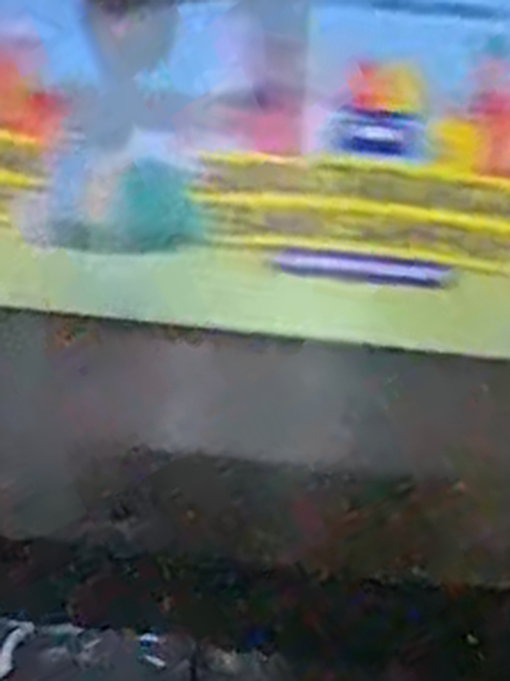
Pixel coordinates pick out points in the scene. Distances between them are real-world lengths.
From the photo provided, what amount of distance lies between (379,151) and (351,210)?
19 millimetres

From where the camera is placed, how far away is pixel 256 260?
0.41 meters

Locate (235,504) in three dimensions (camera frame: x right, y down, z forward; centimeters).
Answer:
(-0.8, 7.1, 56.1)

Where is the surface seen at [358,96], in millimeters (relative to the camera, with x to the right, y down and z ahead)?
(30, -70, 398)

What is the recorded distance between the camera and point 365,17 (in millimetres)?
392

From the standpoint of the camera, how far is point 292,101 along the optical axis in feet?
1.31

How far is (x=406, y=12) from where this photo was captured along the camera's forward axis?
0.39 m

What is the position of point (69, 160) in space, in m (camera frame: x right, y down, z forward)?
(-0.057, -0.055, 0.410)

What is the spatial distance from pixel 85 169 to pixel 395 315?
10.5 cm

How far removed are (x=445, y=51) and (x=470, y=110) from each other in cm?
1.8

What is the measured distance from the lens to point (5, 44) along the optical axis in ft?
1.33

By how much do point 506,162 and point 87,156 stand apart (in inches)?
4.96

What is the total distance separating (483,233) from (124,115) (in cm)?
11.4

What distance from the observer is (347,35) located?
39.4cm

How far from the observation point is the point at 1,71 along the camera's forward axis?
406mm

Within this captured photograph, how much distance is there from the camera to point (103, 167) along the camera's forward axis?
0.41 meters

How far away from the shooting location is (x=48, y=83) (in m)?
0.41
